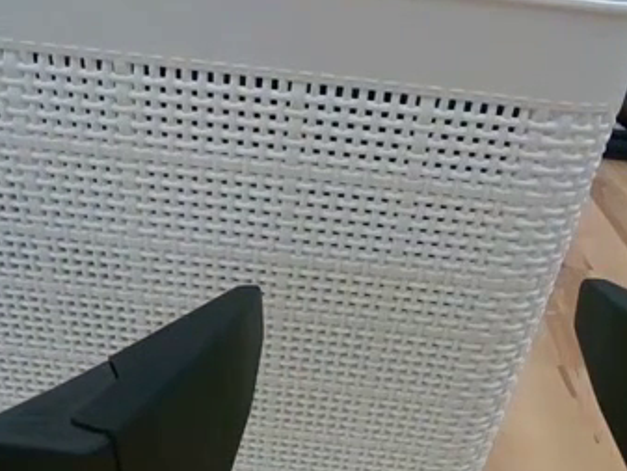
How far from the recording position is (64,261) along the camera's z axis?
17.6 cm

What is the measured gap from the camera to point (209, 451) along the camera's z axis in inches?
3.33

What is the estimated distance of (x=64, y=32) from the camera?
14.2cm

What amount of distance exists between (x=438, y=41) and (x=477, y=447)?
0.125 m

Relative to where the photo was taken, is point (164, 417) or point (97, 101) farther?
point (97, 101)

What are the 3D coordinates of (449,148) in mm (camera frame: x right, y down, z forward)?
(33, -21, 143)

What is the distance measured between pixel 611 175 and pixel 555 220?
23.35 inches

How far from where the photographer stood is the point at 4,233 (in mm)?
174

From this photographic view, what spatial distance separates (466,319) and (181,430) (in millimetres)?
107

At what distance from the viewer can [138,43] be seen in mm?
141

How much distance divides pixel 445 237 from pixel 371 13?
0.195ft

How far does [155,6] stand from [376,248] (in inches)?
3.12

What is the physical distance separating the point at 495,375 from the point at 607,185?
549 mm

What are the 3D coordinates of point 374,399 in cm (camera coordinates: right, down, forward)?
(1.9, 4.9, 18.4)

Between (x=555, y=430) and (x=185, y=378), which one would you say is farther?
(x=555, y=430)

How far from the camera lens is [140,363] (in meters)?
0.077

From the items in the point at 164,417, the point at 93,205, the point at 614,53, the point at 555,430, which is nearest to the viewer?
the point at 164,417

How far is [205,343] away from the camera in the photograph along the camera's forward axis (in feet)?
0.270

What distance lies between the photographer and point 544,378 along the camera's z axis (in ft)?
1.077

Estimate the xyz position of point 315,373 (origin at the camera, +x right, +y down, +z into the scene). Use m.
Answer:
(0.001, 0.041, 0.182)

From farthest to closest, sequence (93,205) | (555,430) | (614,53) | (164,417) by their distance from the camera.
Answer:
(555,430) → (93,205) → (614,53) → (164,417)

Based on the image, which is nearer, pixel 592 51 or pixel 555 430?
pixel 592 51

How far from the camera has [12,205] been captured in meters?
0.169
